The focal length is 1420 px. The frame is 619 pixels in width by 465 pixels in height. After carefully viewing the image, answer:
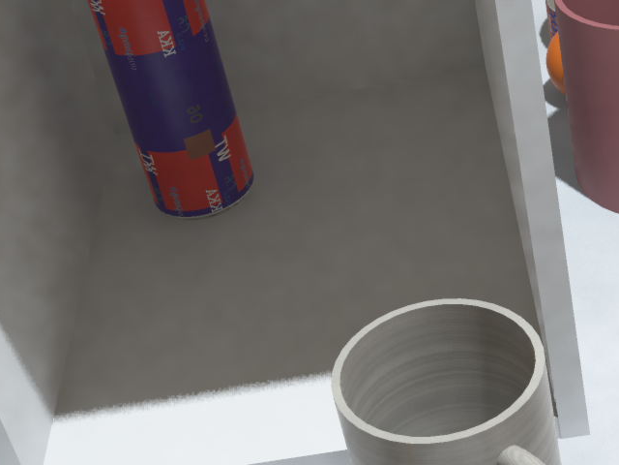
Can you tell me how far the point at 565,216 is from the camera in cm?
67.1

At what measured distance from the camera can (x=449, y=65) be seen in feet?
2.56

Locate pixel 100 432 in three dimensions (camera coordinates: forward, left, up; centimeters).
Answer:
(59.8, 8.8, -8.4)

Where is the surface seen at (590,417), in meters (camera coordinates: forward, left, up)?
(0.561, -0.111, -0.073)

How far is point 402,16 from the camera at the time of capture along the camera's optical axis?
0.76 m

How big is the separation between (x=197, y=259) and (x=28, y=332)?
113 millimetres

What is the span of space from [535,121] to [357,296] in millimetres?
185

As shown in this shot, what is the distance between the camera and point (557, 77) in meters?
0.73

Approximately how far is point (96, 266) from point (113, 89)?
0.428 feet

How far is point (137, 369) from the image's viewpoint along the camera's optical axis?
0.63 m

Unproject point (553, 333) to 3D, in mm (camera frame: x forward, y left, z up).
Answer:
(524, -90, -37)

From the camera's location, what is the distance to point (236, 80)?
2.574ft

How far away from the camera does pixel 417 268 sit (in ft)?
2.11

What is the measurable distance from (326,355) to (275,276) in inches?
2.63

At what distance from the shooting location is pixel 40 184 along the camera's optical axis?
65.0 cm

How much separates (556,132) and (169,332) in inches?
9.08

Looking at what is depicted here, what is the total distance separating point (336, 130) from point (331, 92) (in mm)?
39

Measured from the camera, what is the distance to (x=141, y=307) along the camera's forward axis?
0.66 m
